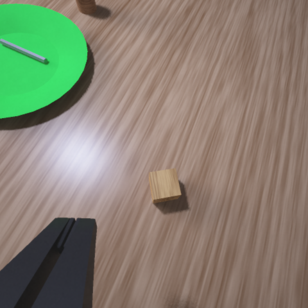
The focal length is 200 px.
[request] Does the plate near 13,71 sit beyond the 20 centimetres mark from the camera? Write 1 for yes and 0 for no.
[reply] 1
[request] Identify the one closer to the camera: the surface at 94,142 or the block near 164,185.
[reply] The nearer one is the block near 164,185.
